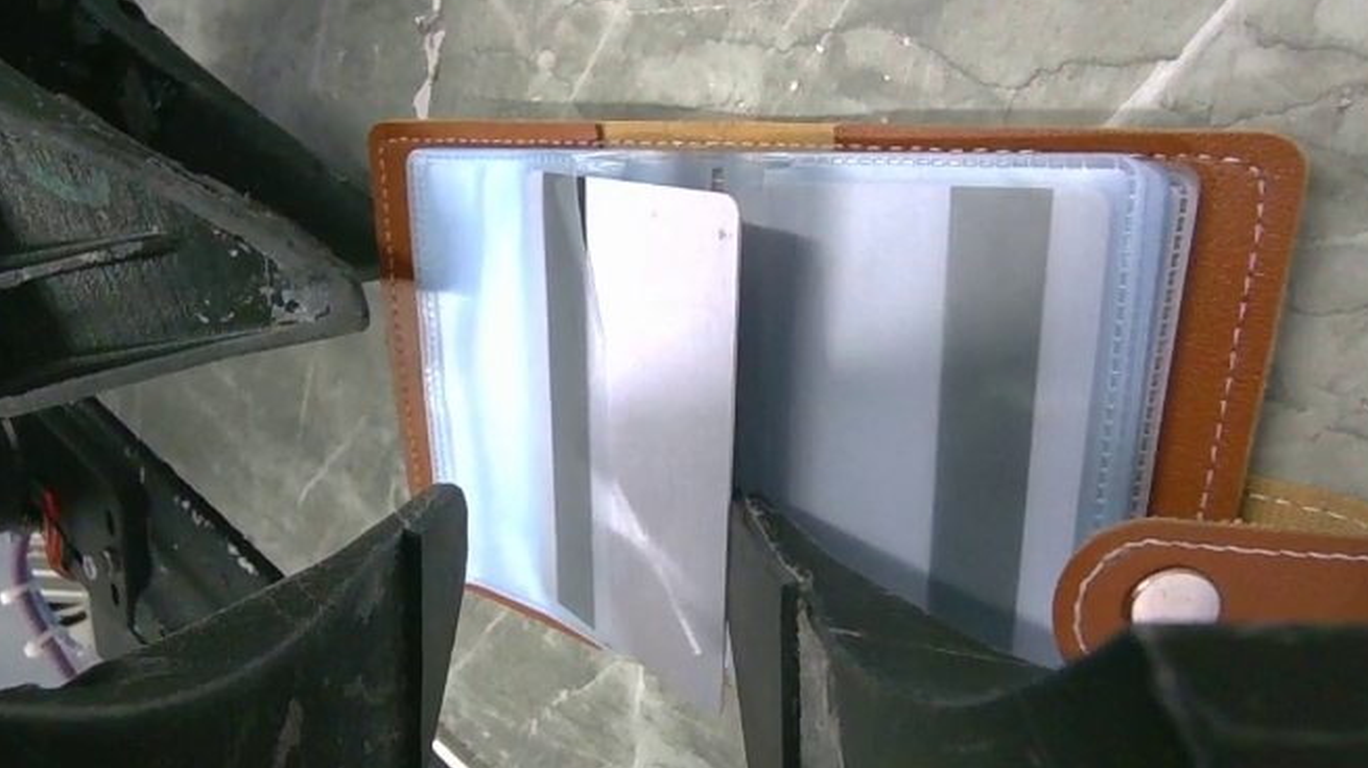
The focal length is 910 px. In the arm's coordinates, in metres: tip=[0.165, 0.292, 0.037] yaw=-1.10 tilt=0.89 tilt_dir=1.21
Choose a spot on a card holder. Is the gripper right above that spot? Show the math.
Card holder: pixel (1291, 568)
Where the gripper would land: (634, 492)
Gap right in the picture ~ 0.091 m
Gap up in the picture ~ 0.010 m (measured parallel to the ground, though from here the point appears below the landing spot)
Picture right, in the arm's axes = (cos(yaw), sin(yaw)) = (cos(-1.10), sin(-1.10)) = (0.454, -0.891)
Picture up, in the arm's axes = (-sin(yaw), cos(yaw)) = (0.891, 0.454)
Move = gap right * picture right + gap up * picture up = 0.091 * (0.454, -0.891) + 0.010 * (0.891, 0.454) = (0.050, -0.077) m
Target = tip + move = (0.165, 0.292) + (0.050, -0.077) = (0.215, 0.215) m
Distance to move = sqrt(0.050**2 + (-0.077)**2) = 0.092 m
Lined up (within 0.02 m)? 0.092 >= 0.02, so no
